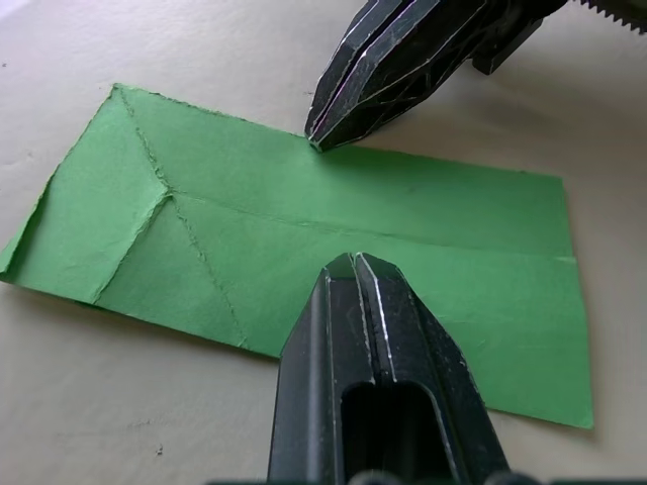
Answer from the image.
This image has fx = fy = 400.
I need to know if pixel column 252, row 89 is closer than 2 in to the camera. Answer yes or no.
No

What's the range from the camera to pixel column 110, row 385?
8.3 cm

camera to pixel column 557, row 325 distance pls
10.0 cm

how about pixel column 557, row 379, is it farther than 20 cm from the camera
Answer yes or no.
No

